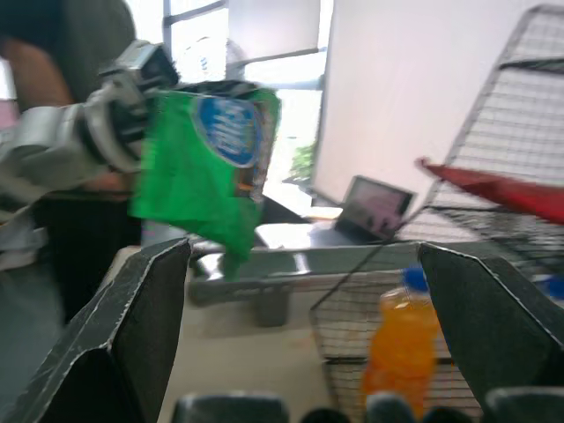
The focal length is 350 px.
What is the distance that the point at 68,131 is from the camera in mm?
288

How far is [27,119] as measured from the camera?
0.969ft

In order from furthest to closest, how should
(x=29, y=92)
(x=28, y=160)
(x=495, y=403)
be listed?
(x=29, y=92) → (x=28, y=160) → (x=495, y=403)

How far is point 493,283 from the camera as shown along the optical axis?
7.2cm

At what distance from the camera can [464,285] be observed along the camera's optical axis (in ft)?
0.27

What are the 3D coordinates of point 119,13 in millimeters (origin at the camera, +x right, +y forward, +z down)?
(-421, 914, -527)

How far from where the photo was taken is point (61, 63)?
0.87 metres

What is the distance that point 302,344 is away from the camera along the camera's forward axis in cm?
42.5

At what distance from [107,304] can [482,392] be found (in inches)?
3.08

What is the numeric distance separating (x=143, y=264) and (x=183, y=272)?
2.2cm

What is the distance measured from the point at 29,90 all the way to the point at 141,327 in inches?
40.98

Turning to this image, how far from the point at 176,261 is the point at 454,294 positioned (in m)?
0.07

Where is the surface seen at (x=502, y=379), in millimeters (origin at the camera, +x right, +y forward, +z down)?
(44, 67, 33)

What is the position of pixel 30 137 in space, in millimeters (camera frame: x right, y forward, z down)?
(-204, 284, -62)

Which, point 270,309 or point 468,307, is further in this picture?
point 270,309

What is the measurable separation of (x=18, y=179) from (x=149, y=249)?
0.959ft

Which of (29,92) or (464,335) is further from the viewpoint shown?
(29,92)

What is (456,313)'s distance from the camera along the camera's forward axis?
8.3cm

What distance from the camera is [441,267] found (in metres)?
0.09

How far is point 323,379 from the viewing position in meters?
0.37

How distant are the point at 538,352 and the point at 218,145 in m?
0.18

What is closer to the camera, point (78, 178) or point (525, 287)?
point (525, 287)

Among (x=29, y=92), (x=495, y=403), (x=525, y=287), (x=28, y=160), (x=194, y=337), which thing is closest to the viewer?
(x=495, y=403)
